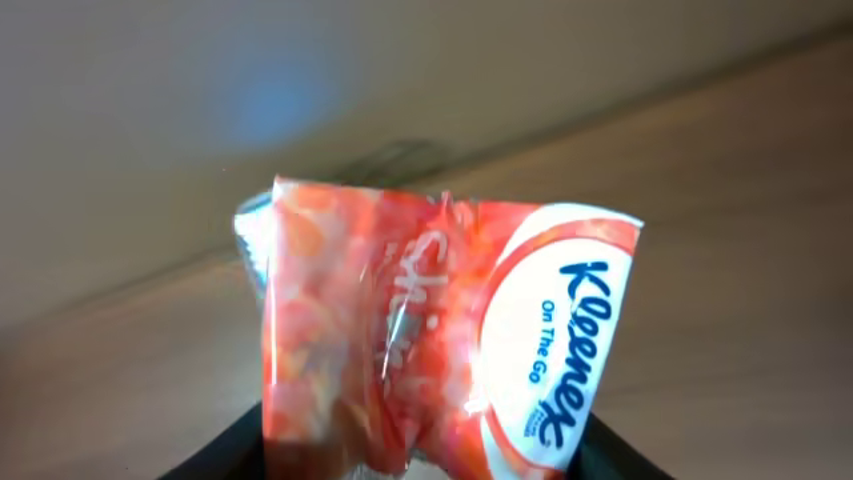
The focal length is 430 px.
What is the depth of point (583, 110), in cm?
41.0
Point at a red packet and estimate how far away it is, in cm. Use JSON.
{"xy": [443, 308], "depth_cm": 7.3}
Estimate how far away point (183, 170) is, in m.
0.40
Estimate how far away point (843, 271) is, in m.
0.31
